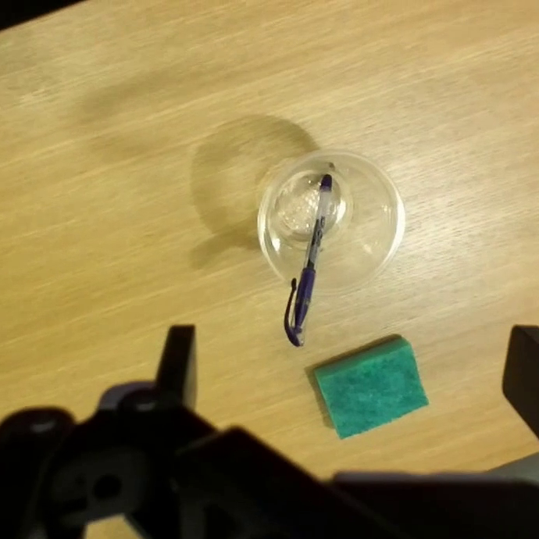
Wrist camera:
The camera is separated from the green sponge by 47.3 cm.
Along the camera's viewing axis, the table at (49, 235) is 41.9 cm out.
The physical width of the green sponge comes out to 8.3 cm.
